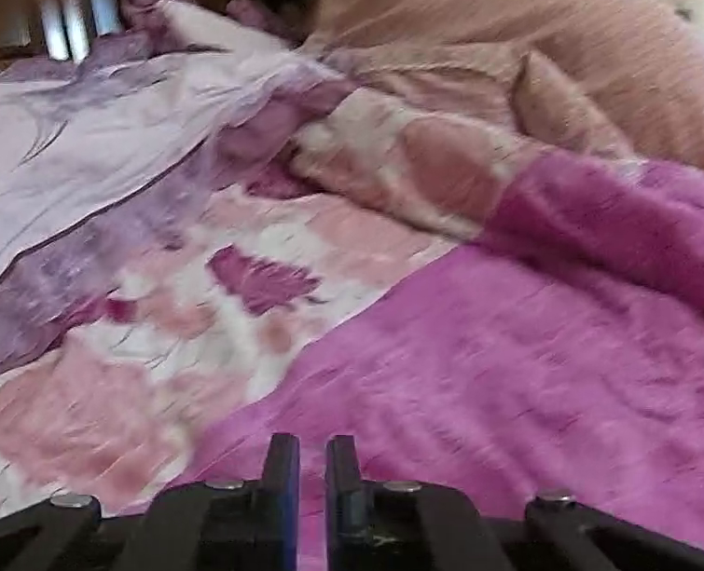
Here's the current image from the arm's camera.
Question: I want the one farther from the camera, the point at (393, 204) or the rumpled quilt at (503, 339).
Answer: Looks like the point at (393, 204).

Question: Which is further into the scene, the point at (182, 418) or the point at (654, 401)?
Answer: That would be the point at (654, 401).

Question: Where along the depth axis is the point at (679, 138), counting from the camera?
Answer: I'd say 983mm.

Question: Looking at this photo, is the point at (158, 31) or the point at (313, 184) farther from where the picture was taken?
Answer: The point at (158, 31) is more distant.

